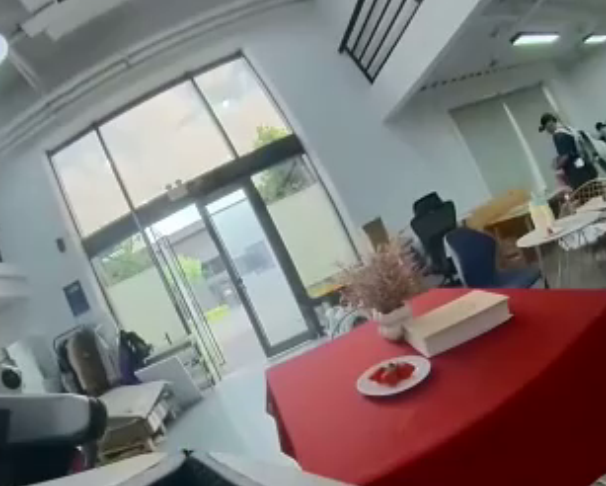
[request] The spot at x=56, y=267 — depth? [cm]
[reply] 314.0 cm or so.
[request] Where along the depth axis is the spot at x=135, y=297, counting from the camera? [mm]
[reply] Roughly 3583 mm from the viewpoint.
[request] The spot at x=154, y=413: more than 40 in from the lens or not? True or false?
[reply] true
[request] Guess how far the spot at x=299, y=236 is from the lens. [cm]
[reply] Approximately 425.4 cm.
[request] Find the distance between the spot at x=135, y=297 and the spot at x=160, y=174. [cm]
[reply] roughly 180.4 cm
